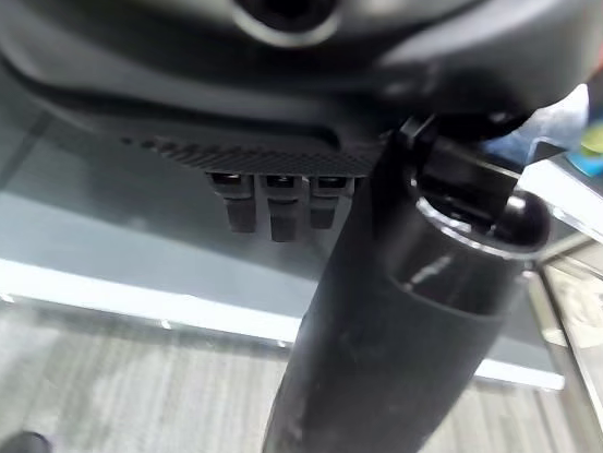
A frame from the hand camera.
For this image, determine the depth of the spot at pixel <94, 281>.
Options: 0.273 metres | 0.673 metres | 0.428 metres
0.428 metres
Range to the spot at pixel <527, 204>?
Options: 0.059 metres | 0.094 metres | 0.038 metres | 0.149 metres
0.059 metres
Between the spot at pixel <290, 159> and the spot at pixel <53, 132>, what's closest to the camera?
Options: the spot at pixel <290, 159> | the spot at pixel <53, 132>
the spot at pixel <290, 159>
